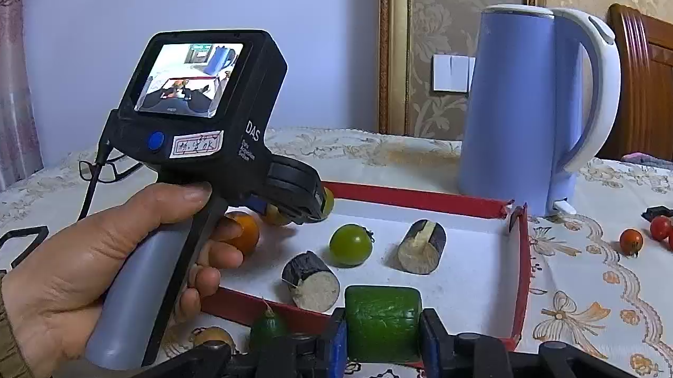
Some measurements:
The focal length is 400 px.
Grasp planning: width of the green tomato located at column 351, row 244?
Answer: about 34 mm
